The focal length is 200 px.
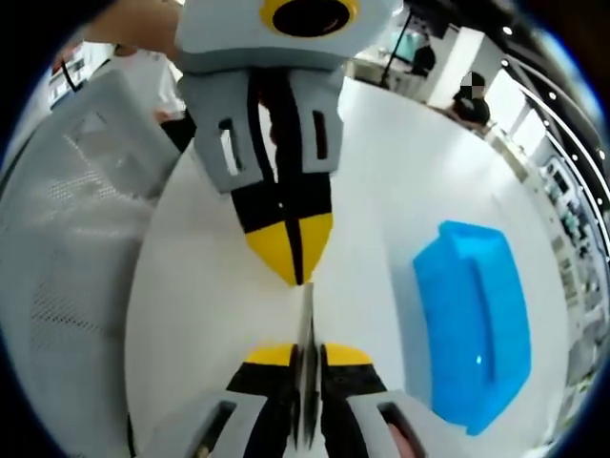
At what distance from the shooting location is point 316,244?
0.120 m

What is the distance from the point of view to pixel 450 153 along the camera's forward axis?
334mm

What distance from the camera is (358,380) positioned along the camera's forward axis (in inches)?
2.57

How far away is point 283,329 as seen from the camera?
12.7 cm

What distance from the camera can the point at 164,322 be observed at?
11.1cm

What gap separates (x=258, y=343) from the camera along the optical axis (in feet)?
0.392

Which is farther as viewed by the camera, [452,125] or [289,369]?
[452,125]

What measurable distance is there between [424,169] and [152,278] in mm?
361

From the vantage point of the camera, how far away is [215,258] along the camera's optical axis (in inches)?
5.62

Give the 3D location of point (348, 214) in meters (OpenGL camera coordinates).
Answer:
(0.038, 0.027, -0.185)

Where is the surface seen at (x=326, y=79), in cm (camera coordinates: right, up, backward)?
(0.9, 8.2, -7.7)

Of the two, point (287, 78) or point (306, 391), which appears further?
point (306, 391)

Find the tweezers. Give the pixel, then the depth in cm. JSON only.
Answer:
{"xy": [307, 316], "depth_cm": 13.4}

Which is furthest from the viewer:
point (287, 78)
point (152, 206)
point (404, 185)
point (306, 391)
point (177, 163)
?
point (404, 185)

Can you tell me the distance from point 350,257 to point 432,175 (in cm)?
21.8

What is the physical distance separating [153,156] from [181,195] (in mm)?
72

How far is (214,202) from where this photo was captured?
167 millimetres
